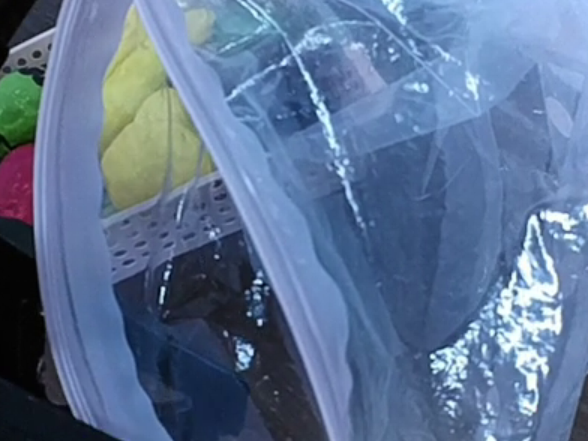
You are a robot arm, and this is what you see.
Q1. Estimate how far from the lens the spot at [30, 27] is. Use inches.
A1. 20.0 in

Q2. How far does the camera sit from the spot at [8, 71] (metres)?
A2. 0.370 m

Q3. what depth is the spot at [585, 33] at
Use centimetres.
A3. 37.2 cm

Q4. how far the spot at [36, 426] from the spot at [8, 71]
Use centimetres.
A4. 40.3 cm

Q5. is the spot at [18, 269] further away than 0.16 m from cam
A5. no

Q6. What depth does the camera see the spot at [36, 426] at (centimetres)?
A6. 5.9 cm

